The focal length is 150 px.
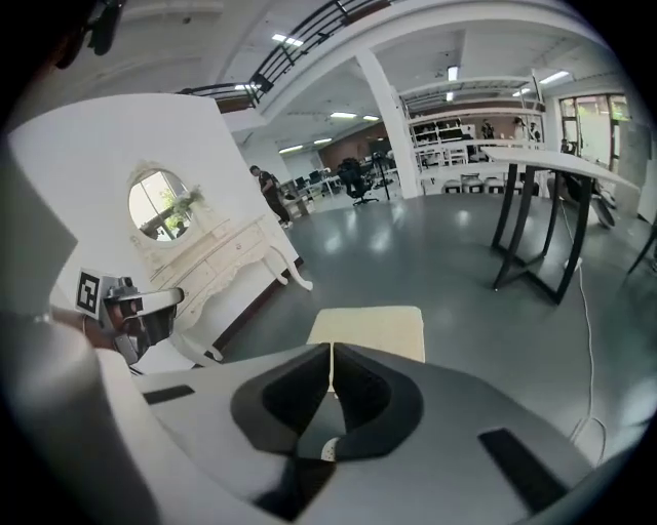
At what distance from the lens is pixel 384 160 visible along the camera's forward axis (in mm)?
2411

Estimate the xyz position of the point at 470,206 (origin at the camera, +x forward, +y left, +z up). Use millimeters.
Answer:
(1402, -1634, 676)

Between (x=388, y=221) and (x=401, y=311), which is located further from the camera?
(x=388, y=221)

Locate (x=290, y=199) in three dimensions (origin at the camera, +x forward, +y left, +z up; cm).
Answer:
(376.4, 106.2, 166.6)

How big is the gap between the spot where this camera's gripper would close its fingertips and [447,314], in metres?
0.885

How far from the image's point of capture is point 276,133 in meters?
3.038

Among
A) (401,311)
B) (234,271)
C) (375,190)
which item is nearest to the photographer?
(401,311)

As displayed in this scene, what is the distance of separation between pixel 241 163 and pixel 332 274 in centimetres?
129.4

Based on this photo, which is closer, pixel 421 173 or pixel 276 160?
pixel 421 173

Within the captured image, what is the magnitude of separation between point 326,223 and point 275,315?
1911mm

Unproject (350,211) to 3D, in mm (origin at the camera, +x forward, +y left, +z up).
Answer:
(2727, -350, 950)

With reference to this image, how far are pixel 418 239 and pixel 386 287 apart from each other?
2.116 ft

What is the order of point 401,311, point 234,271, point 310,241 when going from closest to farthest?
point 401,311
point 234,271
point 310,241

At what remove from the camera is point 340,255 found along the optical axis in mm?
1610

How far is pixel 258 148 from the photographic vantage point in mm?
3164

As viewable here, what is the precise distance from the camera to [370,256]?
4.577 ft

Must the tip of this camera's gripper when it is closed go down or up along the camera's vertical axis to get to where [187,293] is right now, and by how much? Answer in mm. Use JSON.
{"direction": "down", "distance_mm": 106}

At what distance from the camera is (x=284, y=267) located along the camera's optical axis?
5.168ft

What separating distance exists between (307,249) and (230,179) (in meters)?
1.229

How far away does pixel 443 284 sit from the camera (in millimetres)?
845

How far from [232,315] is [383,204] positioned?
8.498ft

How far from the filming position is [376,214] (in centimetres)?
217.3

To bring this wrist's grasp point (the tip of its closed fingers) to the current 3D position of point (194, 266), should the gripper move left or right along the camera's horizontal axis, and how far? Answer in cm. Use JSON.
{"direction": "left", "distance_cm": 73.0}

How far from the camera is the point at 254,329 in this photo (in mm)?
1180

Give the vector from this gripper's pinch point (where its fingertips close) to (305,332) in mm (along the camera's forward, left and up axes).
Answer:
(878, 166, -408)

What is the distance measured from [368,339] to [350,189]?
10.366 ft

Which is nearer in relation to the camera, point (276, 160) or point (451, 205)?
point (451, 205)
